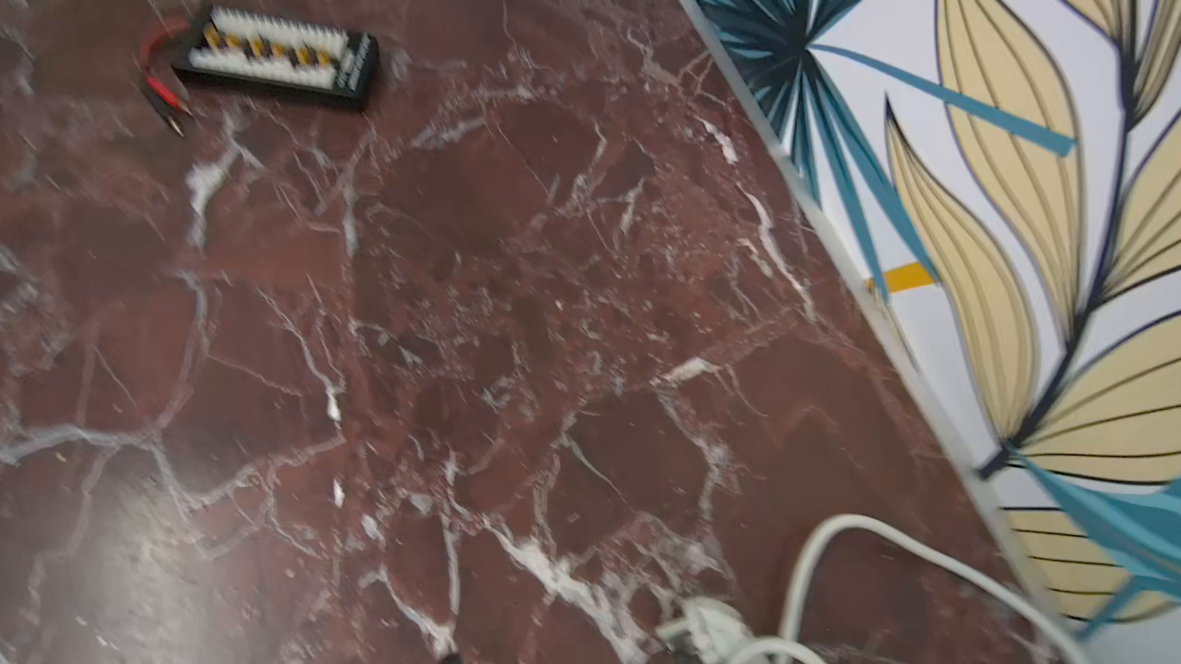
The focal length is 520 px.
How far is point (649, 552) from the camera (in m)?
0.330
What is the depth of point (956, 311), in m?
0.390
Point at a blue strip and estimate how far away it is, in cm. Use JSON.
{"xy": [979, 109], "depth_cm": 34.4}
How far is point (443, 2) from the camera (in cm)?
49.0
